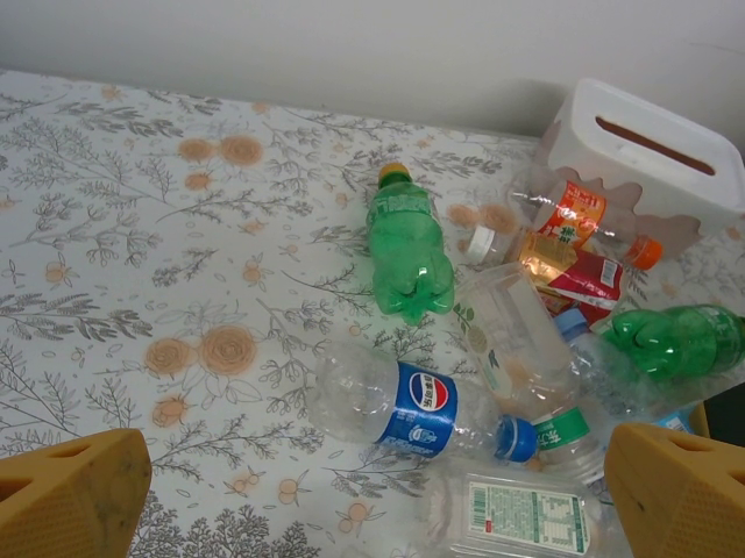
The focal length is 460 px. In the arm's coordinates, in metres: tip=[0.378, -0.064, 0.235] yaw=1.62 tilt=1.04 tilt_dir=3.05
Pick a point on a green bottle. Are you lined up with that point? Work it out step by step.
Green bottle: at (408, 244)
Spot straight below the gripper: (291, 535)
Error right in the image ~ 0.067 m
Error up in the image ~ 0.191 m
Image right, in the arm's axes = (cos(yaw), sin(yaw)) = (cos(1.62), sin(1.62)) = (-0.049, 0.999)
Image up, in the arm's axes = (-sin(yaw), cos(yaw)) = (-0.999, -0.049)
Move = error right * image right + error up * image up = 0.067 * (-0.049, 0.999) + 0.191 * (-0.999, -0.049) = (-0.194, 0.058) m
Goal = tip + move = (0.378, -0.064) + (-0.194, 0.058) = (0.184, -0.006) m
Length of the move = sqrt((-0.194)**2 + 0.058**2) = 0.202 m
Lined up (within 0.02 m)? 0.202 >= 0.02, so no
